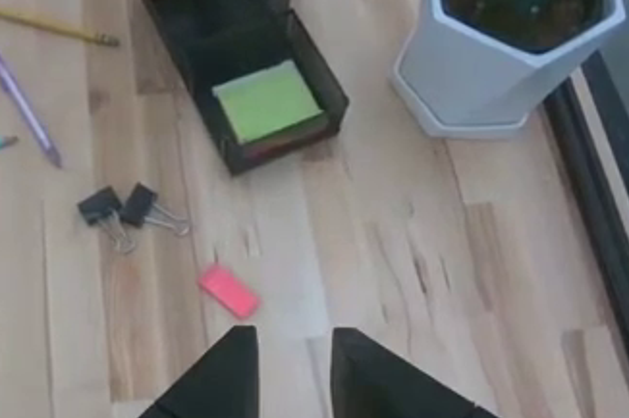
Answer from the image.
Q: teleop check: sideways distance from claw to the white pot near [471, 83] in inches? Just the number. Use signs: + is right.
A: 6.5
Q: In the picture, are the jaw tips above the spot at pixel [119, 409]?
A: yes
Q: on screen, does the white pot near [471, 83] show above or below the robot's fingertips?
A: above
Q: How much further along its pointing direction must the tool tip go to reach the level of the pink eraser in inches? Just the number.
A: 14.2
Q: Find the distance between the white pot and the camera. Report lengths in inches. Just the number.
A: 18.1
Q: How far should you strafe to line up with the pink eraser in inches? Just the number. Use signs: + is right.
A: -0.8
